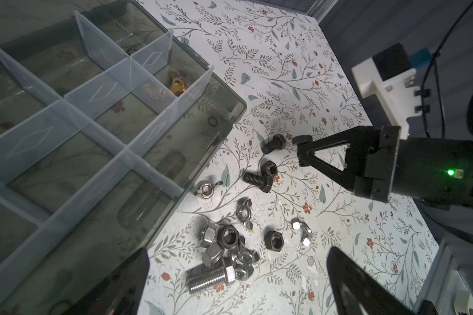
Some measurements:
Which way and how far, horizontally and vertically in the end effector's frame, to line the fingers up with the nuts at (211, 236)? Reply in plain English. The sideways and vertical offset from the gripper's axis to the nuts at (211, 236) is 0.028 metres to the left and 0.077 metres down.
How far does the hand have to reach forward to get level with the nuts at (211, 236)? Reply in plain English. For the fingertips to be even with the nuts at (211, 236), the arm must advance 0.077 metres.
